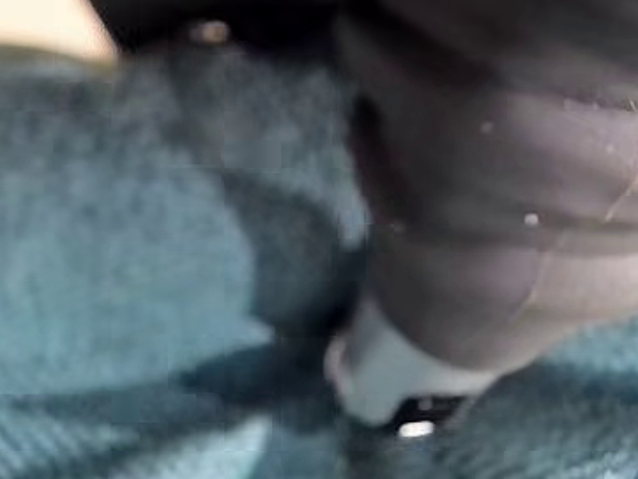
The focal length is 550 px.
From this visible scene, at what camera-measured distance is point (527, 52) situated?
0.060 meters

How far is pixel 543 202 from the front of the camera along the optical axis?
0.191 ft

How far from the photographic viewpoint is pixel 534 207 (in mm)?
59

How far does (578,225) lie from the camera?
0.059 meters

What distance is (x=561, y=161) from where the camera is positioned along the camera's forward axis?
0.188 ft
